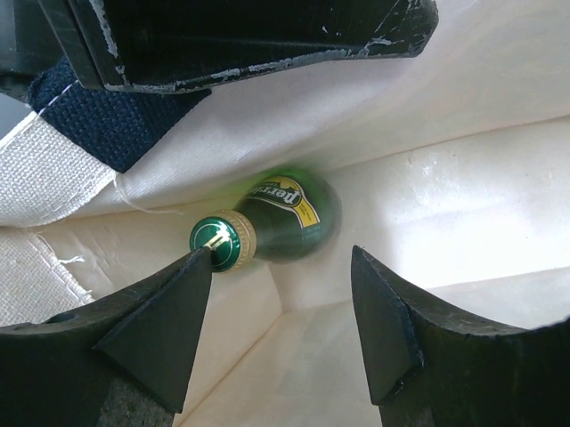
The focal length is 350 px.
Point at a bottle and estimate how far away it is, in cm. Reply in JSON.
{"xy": [288, 215], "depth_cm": 20.3}
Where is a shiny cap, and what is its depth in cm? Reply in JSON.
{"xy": [226, 231], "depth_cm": 15.2}
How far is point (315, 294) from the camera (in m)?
0.332
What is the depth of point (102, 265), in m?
0.145
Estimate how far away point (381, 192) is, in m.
0.311
